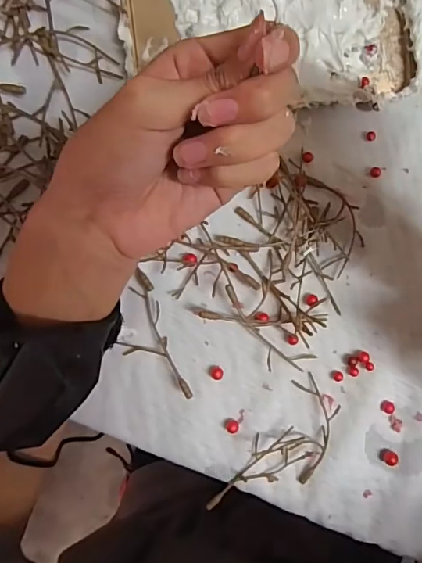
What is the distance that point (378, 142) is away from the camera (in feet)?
0.973

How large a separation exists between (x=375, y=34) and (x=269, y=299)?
18.9 centimetres

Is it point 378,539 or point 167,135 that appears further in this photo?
point 378,539

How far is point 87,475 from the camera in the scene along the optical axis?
1193mm

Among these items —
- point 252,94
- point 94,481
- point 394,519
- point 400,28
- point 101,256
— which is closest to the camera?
point 252,94

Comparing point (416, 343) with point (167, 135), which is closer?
point (167, 135)

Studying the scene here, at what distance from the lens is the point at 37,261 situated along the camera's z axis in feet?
0.738

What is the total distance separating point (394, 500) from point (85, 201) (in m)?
0.293

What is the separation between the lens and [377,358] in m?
0.311

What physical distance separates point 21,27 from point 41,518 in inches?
44.98

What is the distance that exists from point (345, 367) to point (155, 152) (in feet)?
0.668

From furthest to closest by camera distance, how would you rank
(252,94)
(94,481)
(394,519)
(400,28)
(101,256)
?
(94,481) > (394,519) > (400,28) > (101,256) > (252,94)

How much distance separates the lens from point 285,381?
316 mm

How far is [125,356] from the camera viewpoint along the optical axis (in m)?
0.305

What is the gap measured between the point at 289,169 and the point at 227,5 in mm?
110

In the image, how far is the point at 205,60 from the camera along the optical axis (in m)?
0.198

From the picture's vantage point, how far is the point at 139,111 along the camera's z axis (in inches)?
7.14

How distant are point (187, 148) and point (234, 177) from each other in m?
0.023

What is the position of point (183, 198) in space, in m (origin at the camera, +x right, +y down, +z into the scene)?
(-0.012, -0.040, 0.218)

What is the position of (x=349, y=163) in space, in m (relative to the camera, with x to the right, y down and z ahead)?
(0.095, -0.080, 0.299)

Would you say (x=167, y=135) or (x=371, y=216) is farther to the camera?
(x=371, y=216)

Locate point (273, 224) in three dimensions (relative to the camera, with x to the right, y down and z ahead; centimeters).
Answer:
(4.3, -3.9, 30.3)

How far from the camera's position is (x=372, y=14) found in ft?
0.929
